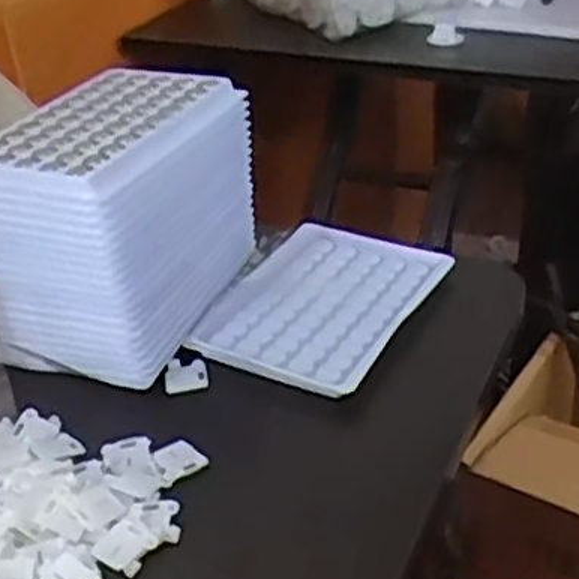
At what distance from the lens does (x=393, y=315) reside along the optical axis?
47.5 centimetres

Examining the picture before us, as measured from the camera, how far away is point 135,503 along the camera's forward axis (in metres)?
0.379

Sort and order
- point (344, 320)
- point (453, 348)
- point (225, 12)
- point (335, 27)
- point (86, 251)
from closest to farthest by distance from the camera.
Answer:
point (86, 251)
point (344, 320)
point (453, 348)
point (335, 27)
point (225, 12)

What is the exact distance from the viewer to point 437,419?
21.57 inches

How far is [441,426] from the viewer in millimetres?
550

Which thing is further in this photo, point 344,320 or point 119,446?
point 344,320

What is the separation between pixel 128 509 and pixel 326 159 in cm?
64.4

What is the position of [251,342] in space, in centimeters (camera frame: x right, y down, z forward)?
(-1.9, 2.7, 45.5)

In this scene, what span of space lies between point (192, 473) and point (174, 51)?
592 millimetres

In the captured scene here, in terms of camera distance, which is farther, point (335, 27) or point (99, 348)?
point (335, 27)

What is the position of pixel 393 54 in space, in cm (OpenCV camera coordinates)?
(9.4, -21.3, 81.9)

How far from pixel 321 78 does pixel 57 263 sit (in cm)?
49.6

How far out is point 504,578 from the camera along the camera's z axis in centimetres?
63.9

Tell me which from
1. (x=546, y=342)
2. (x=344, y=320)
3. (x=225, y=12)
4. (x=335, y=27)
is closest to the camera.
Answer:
(x=344, y=320)

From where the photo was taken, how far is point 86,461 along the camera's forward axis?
405 millimetres

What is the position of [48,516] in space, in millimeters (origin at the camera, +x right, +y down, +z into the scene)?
(-97, 92, 368)

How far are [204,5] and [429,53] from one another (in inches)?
12.31

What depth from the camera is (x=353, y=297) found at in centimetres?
48.4

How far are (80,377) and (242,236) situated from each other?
0.121m

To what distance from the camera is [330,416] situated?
43.6 cm

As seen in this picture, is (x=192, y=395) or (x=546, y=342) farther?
(x=546, y=342)

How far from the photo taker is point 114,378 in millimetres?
447

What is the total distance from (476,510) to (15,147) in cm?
38.3
